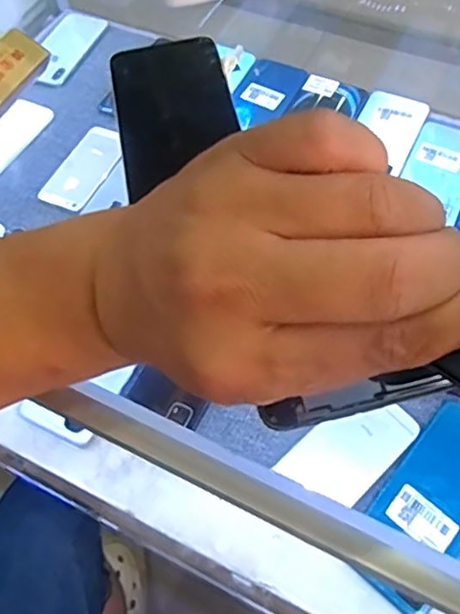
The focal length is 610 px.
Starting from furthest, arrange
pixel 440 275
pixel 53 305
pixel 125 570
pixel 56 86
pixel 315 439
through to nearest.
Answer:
pixel 125 570 > pixel 56 86 > pixel 315 439 > pixel 53 305 > pixel 440 275

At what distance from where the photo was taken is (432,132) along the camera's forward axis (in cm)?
68.0

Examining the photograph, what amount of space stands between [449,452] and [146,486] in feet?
0.841

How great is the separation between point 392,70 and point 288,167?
65.0cm

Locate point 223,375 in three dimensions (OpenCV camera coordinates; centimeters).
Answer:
(-0.1, 1.8, 17.1)

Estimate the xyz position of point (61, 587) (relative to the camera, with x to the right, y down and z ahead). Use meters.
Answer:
(-0.155, 0.259, 0.614)

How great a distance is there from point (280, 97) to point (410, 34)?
21.5cm

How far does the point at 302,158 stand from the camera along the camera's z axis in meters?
0.170

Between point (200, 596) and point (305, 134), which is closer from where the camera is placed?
point (305, 134)

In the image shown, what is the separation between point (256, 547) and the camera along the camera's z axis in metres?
0.502

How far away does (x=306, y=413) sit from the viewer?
0.264 metres

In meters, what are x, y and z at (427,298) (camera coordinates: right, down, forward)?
(0.054, -0.003, 0.164)

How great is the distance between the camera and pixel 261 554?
50.0 cm

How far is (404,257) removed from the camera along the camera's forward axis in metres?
0.158

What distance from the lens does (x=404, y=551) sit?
0.811 feet

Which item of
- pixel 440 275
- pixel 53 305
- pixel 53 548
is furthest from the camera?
pixel 53 548

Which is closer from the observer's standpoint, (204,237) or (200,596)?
(204,237)

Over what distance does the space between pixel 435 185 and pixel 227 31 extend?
364mm

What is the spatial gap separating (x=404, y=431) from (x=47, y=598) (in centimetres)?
36.0

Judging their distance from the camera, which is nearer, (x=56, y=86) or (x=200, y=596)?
(x=56, y=86)

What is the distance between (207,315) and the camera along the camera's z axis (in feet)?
0.551

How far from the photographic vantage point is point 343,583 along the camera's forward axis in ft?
1.596

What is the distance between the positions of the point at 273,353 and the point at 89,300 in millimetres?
87
